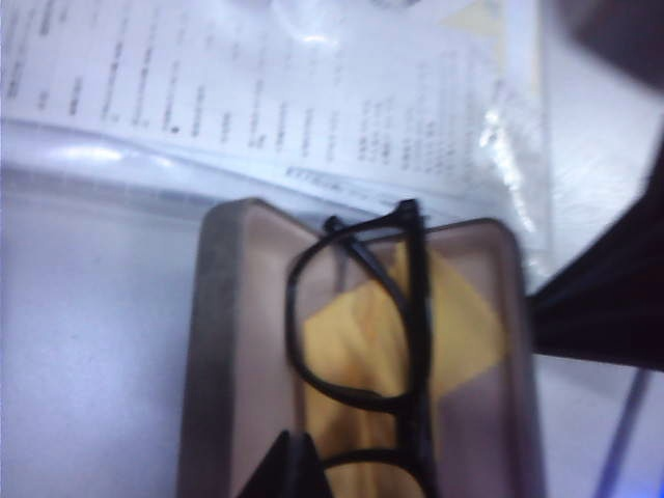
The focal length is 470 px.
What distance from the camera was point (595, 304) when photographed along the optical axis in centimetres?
13.6

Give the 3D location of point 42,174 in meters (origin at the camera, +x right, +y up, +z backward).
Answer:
(-0.103, 0.026, -0.164)

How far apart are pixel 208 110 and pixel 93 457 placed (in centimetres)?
12.6

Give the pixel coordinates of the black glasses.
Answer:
[368, 342]

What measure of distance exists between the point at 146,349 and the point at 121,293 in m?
0.02

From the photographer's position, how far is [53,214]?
0.16m

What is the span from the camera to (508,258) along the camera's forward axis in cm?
15.5

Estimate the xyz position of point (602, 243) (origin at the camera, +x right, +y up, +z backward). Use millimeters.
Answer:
(80, 2, -145)

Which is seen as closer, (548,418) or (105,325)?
(105,325)

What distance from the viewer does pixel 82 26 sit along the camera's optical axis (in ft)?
0.56

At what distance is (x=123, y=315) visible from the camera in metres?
0.16

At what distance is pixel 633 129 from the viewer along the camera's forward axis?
0.820ft

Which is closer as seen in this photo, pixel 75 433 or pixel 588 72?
pixel 75 433

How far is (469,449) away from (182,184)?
0.445 feet

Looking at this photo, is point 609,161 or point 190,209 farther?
point 609,161

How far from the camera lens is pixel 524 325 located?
15.2 cm

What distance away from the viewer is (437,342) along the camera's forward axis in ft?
0.52
